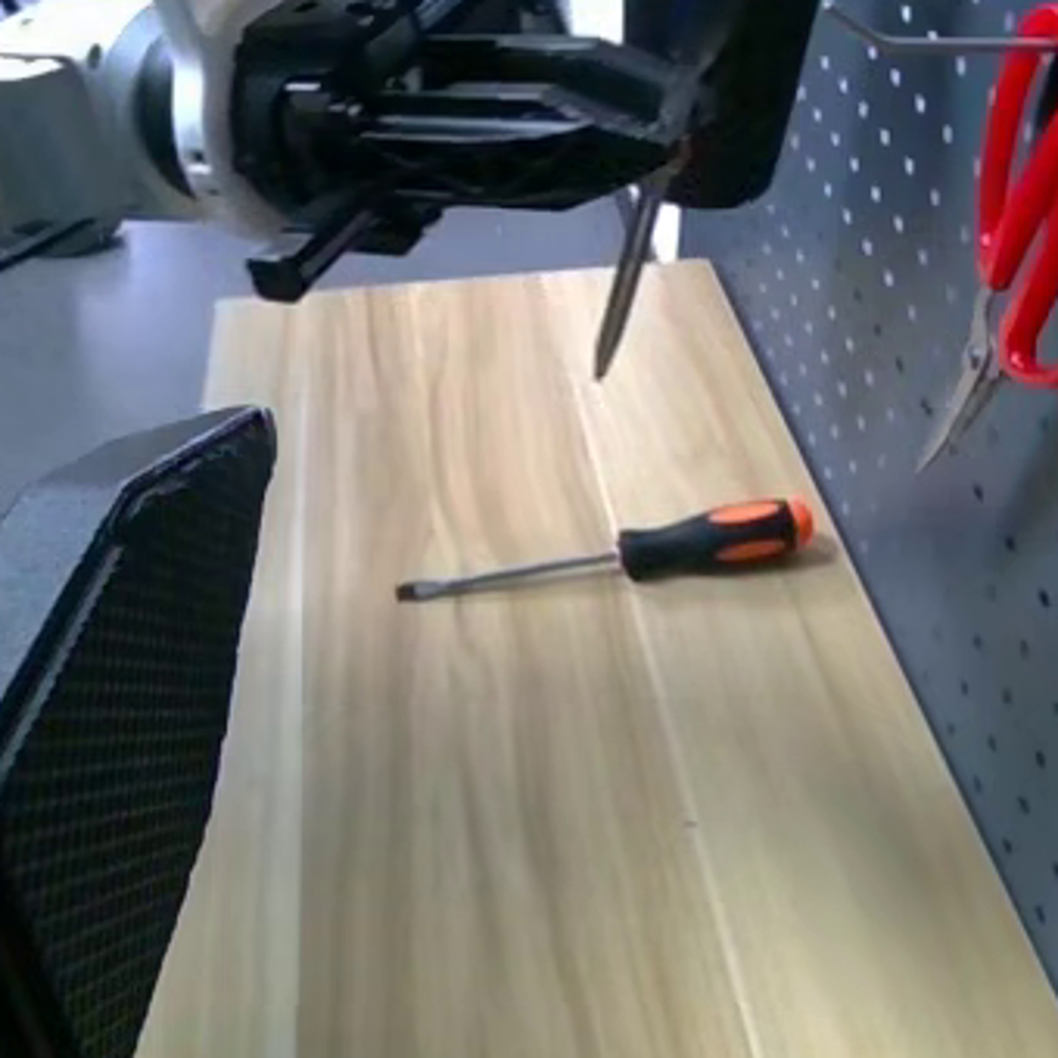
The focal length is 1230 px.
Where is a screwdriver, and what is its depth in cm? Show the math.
Pixel: (735, 536)
Endpoints: (419, 600), (809, 522)
Span in the image = √((809 − 419)² + (600 − 522)²) = 398 px
Physical span ≈ 16.9 cm
Distance = focal length × physical span / span in the image = 1230 × 16.9 / 398 = 52.2 cm
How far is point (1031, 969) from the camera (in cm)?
37.6
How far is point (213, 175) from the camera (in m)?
0.32
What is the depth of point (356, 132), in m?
0.31
